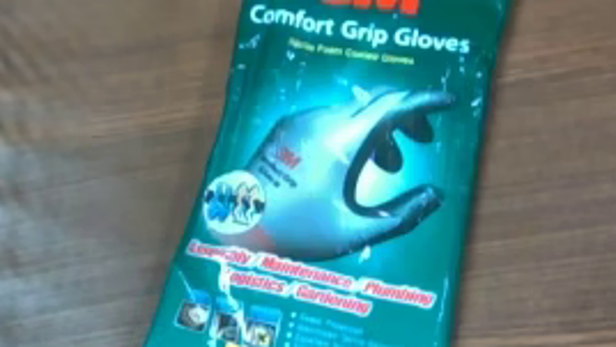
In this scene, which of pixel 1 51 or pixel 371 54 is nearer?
pixel 371 54

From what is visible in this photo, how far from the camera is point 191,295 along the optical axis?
349 millimetres

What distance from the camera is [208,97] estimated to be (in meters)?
0.399

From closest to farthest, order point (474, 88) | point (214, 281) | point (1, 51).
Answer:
1. point (214, 281)
2. point (474, 88)
3. point (1, 51)

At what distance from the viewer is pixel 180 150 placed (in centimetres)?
39.2

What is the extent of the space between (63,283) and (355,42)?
0.194 m

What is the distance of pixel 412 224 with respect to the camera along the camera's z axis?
0.354 m

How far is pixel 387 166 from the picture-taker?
0.362 m

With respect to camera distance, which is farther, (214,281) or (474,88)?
(474,88)

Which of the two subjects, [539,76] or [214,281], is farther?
[539,76]

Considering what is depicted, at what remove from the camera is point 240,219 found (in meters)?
0.357

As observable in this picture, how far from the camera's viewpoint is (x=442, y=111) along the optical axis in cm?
37.0

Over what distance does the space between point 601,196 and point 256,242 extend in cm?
16.4

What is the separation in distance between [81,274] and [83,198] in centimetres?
4.0

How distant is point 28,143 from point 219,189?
0.120 metres

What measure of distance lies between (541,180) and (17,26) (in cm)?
30.1

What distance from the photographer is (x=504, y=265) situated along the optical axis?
0.361m

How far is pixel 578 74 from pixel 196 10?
0.668 feet

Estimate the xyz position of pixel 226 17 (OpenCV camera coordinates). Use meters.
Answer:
(-0.046, -0.087, 0.411)

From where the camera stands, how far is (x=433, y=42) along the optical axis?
379mm

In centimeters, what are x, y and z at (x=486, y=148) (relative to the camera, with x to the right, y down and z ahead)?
(8.7, -1.3, 37.7)

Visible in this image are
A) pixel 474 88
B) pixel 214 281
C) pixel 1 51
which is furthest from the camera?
pixel 1 51

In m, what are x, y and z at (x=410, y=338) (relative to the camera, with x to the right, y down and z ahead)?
(0.044, 0.073, 0.339)
